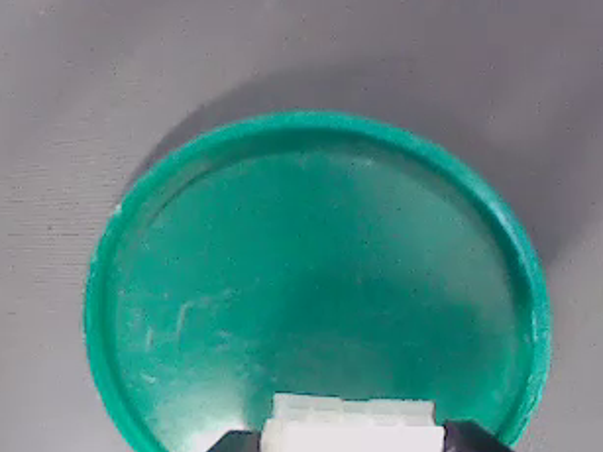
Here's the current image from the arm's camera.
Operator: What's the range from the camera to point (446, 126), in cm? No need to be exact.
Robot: 9 cm
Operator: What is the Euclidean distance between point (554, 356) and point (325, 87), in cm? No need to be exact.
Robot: 7 cm
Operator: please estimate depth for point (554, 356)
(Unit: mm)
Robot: 98 mm
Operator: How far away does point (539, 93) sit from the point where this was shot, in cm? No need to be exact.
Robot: 9 cm
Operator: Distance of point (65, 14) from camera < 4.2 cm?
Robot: no
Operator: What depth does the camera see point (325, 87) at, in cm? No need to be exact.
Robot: 9 cm
